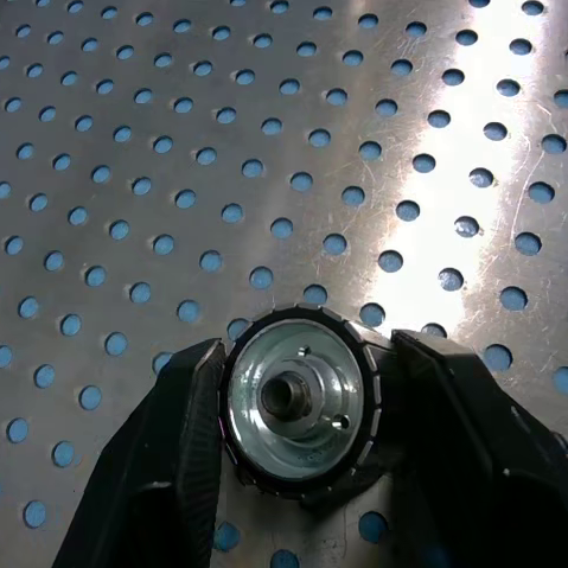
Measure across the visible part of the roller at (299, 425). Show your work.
True span ≈ 4.1 cm
Edge pixels: (286, 497), (323, 307)
Apparent span = √((323 - 286)² + (497 - 307)²) = 194 px
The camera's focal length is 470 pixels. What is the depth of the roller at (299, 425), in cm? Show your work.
Depth = focal length · true span / apparent span = 470 · 4.1 / 194 = 9.9 cm
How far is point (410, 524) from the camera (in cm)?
9.6
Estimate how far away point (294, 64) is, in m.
0.143
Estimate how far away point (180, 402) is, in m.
0.076
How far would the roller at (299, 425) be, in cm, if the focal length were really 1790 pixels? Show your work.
Depth = focal length · true span / apparent span = 1790 · 4.1 / 194 = 37.8 cm
